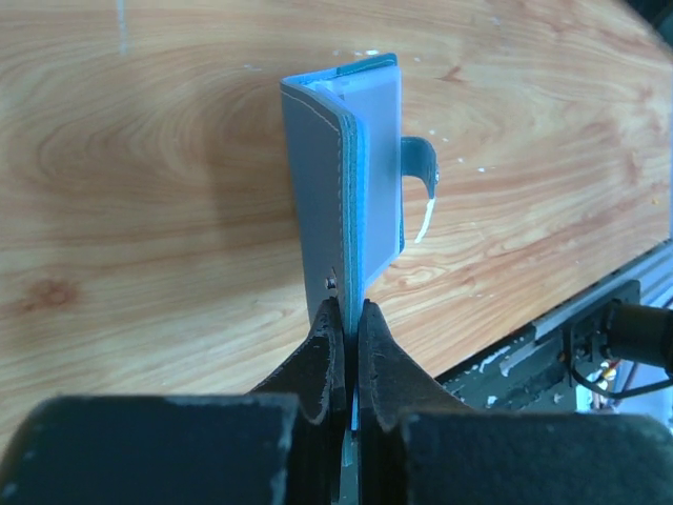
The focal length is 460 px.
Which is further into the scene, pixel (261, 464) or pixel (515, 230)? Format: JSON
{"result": "pixel (515, 230)"}
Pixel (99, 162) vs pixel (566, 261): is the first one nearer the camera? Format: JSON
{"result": true}
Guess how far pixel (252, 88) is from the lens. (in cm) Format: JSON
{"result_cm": 21.2}
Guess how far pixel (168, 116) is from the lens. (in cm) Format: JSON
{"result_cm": 19.0}
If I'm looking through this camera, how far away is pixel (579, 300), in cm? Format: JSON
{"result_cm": 46.0}
